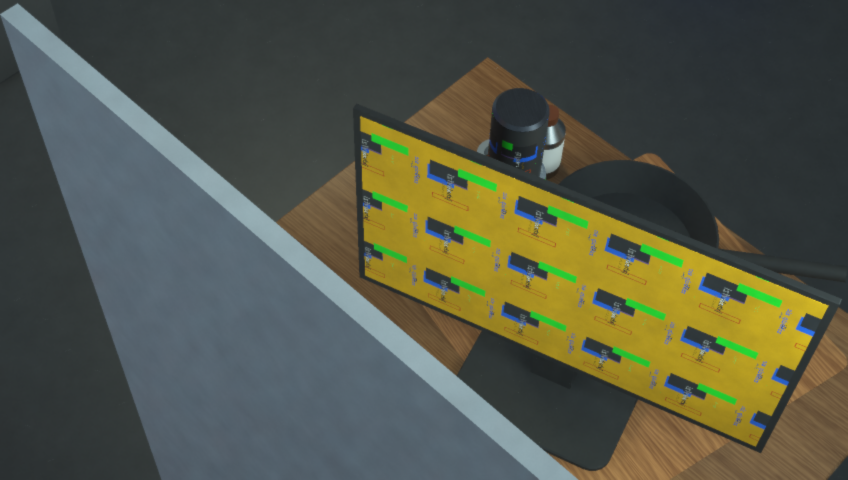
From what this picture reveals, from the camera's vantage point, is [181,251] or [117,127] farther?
[181,251]

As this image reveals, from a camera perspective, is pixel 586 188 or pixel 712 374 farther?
pixel 586 188

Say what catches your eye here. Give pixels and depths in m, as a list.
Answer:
- monitor [578, 298]: 1.484 m

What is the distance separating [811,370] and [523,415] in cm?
38.6

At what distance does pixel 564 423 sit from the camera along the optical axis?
1642mm

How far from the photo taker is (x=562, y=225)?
139.3cm

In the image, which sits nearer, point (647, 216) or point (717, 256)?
point (717, 256)

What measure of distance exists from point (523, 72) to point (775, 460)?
136.3cm

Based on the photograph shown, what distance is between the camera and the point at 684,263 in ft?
4.41

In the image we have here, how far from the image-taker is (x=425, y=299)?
5.405 feet

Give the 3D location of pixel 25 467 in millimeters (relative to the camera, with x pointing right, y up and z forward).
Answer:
(-691, -394, 2271)

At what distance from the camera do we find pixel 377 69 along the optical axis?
2812mm

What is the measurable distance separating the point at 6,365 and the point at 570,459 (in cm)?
121.6

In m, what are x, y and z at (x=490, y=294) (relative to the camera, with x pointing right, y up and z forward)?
(0.080, -0.065, 1.566)

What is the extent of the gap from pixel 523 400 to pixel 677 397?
0.683ft

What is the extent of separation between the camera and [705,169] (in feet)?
8.77

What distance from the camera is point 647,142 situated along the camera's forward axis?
2712 mm

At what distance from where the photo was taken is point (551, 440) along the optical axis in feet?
5.34
